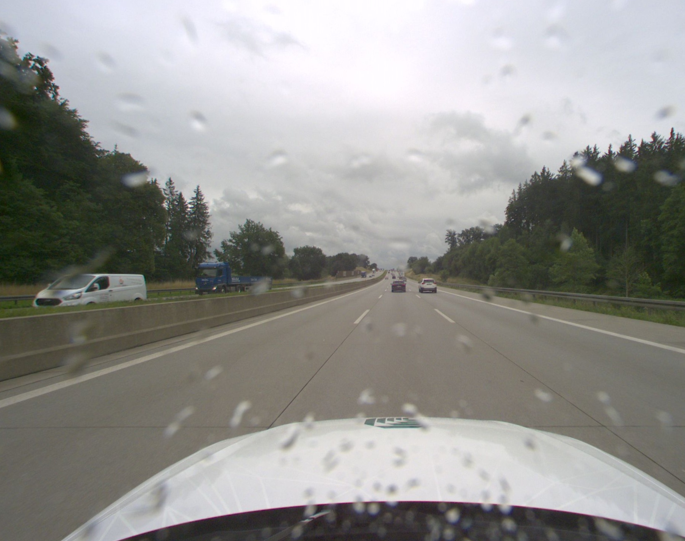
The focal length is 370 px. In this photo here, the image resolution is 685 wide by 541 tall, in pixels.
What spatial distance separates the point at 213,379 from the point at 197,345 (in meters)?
3.67

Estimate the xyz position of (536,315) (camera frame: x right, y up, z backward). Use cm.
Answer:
(800, -184, -1413)

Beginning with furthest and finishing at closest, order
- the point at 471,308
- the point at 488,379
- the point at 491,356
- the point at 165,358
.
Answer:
1. the point at 471,308
2. the point at 165,358
3. the point at 491,356
4. the point at 488,379

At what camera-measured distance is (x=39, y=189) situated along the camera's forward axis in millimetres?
44701

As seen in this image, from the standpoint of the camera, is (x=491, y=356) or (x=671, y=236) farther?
(x=671, y=236)

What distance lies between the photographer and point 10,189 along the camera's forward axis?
41.0 m

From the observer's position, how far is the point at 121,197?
53348mm

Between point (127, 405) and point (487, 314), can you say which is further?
point (487, 314)

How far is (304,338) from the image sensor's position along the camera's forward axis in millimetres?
10059

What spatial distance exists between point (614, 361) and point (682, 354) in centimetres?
178

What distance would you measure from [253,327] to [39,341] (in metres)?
5.73

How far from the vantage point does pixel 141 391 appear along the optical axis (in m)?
5.55

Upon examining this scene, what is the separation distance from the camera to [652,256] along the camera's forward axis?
6006 cm

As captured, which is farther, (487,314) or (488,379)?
(487,314)

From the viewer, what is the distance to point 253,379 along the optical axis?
5960 millimetres

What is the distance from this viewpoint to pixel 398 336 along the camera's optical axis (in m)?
9.79

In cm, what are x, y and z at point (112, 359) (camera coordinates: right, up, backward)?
(-453, -177, -803)

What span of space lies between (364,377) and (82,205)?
176 feet

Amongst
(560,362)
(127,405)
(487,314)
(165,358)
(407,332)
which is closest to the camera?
(127,405)

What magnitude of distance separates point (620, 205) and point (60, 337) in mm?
89696

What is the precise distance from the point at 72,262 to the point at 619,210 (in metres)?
90.8

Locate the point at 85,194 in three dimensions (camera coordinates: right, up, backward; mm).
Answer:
(-34660, 10279, -56077)

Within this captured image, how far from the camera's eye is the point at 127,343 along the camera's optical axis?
31.0 ft
